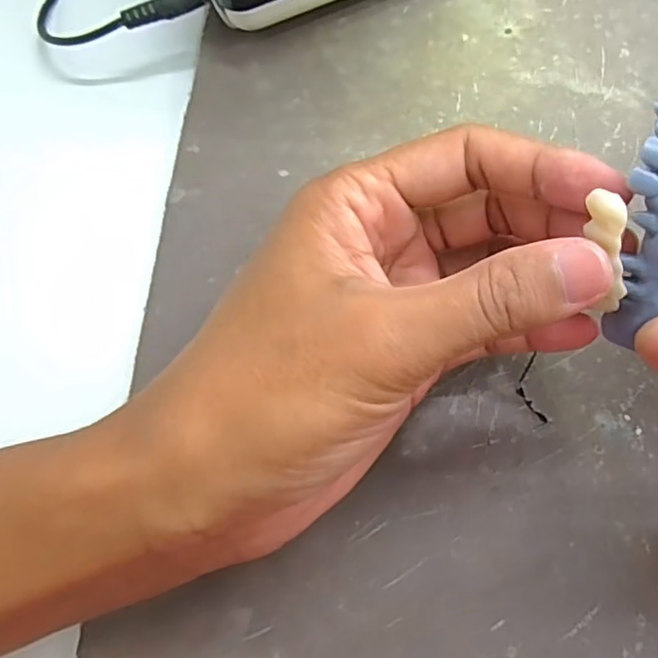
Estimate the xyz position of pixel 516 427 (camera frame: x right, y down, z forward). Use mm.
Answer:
(65, 33, 199)

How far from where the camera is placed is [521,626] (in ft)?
0.604

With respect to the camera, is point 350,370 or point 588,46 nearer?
point 350,370

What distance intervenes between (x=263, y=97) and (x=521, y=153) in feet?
0.465

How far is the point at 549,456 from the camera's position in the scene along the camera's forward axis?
19.6 cm

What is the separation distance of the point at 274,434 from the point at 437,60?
186mm

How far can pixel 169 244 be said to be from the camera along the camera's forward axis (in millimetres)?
237

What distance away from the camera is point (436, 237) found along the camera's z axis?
0.582 ft

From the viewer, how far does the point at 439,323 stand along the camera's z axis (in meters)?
0.132

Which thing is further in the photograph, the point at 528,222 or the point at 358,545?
the point at 358,545

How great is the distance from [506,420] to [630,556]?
5.7 cm

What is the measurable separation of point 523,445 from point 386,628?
7.0 cm

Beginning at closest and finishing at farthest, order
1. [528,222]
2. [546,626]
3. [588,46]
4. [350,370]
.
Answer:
[350,370]
[528,222]
[546,626]
[588,46]

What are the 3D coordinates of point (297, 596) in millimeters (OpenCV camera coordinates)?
(-7, 82, 199)

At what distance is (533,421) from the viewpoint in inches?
7.83

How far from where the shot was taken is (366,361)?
0.131 metres

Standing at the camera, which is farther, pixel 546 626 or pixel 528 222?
pixel 546 626

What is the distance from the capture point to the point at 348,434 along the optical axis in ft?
0.450

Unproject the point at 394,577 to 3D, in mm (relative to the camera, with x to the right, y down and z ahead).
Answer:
(23, 78, 195)

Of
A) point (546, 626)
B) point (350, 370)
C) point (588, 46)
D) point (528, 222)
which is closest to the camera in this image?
point (350, 370)

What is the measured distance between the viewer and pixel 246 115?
0.250m

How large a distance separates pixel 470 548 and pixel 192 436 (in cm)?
10.4

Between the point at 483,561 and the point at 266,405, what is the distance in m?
0.102
